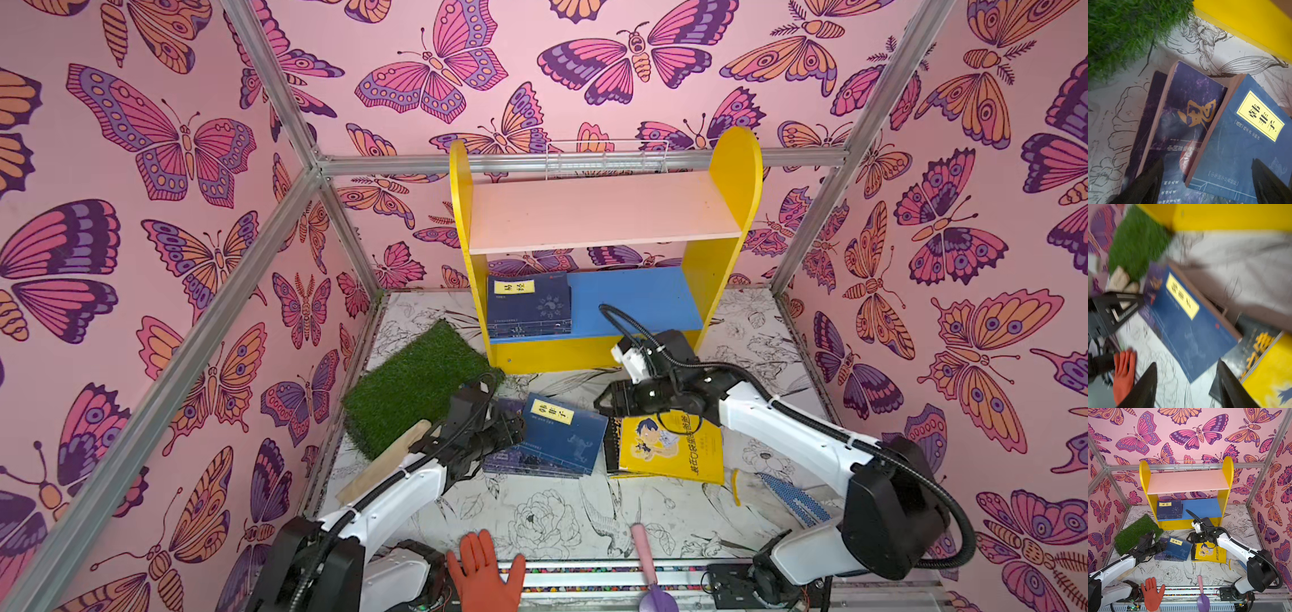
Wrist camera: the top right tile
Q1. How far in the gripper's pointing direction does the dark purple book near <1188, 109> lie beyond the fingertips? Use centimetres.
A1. 3.8 cm more.

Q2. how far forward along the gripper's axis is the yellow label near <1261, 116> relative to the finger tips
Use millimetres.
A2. Looks like 64 mm.

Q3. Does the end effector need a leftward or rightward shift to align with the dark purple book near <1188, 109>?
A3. For the dark purple book near <1188, 109>, it's left.

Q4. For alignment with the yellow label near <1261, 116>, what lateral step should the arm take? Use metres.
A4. Roughly 0.074 m right for the yellow label near <1261, 116>.

